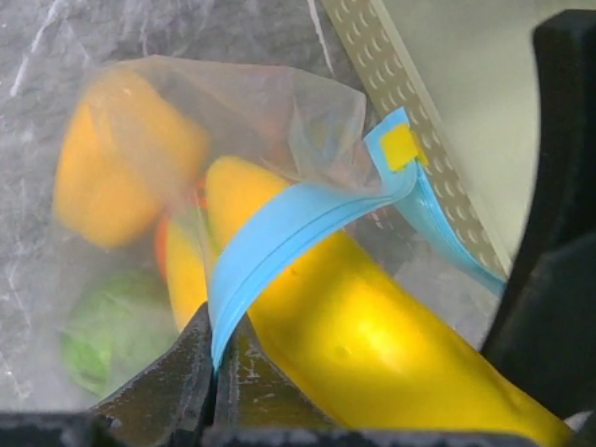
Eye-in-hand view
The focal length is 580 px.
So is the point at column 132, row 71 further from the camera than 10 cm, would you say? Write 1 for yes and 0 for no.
1
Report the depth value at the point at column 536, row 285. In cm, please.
14.9 cm or so.
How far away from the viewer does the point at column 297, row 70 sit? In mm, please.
370 mm from the camera.
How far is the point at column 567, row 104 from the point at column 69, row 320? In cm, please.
roughly 29.6 cm
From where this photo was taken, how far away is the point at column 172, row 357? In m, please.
Roughly 0.102 m from the viewpoint.
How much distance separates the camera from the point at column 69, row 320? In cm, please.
It's about 33.9 cm away.
